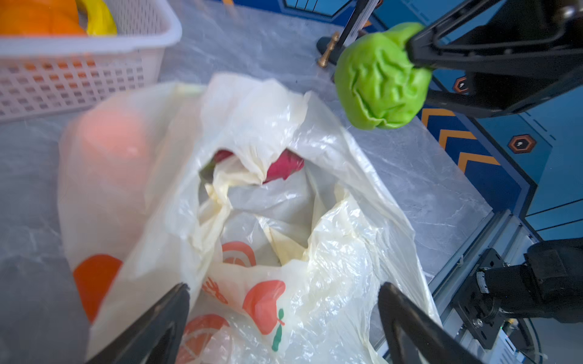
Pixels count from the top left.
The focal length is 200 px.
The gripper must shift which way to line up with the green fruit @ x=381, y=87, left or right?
Right, judging by the image.
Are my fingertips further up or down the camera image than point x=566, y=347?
The fingertips are further up in the camera image.
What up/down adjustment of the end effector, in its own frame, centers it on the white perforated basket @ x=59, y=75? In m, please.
It's 0.083m up in the gripper's frame.
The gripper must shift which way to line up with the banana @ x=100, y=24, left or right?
Left, judging by the image.
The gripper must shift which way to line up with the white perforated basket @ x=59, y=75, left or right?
Left, judging by the image.
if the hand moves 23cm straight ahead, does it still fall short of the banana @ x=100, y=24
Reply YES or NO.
YES.
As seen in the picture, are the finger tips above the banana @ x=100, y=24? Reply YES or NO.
NO.
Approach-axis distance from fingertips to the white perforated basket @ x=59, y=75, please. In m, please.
0.150m in the pointing direction.
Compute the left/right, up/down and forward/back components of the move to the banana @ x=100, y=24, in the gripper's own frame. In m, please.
It's 0.261m left, 0.140m up and 0.287m forward.
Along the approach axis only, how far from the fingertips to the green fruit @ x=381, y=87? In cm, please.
8.8cm from the fingertips.
